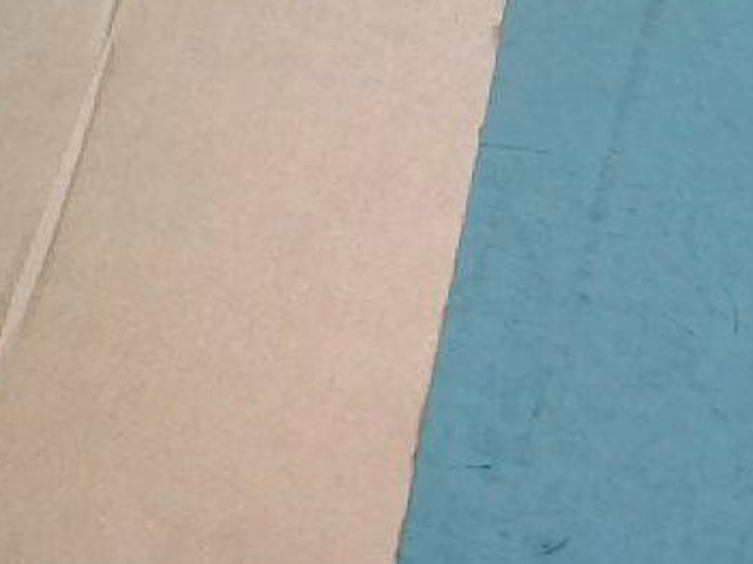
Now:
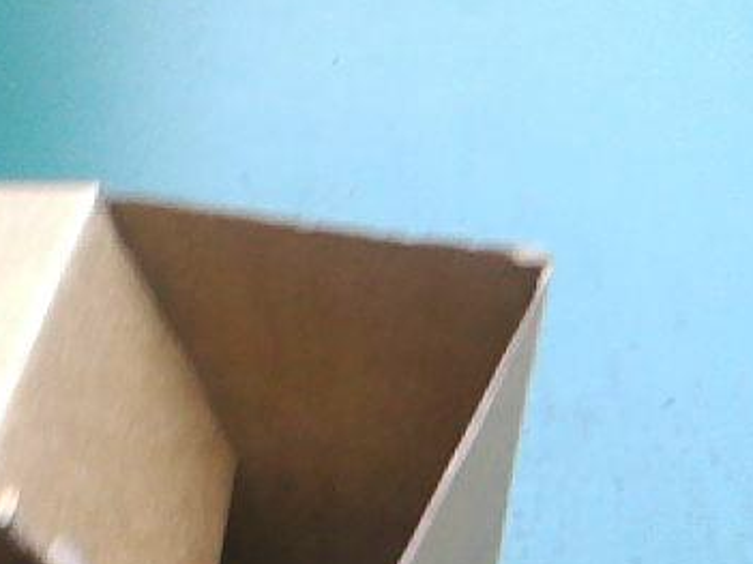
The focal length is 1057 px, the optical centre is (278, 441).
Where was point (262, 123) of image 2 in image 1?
out of view
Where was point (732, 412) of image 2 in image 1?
out of view
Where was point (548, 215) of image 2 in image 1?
out of view
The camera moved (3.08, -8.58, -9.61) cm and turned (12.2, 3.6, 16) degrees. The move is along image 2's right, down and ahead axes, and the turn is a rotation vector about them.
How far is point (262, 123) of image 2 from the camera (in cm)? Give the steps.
In image 1: out of view, so can't triangulate
Estimated depth ≈ 50.2 cm
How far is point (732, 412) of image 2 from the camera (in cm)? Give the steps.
In image 1: out of view, so can't triangulate
Estimated depth ≈ 40.5 cm
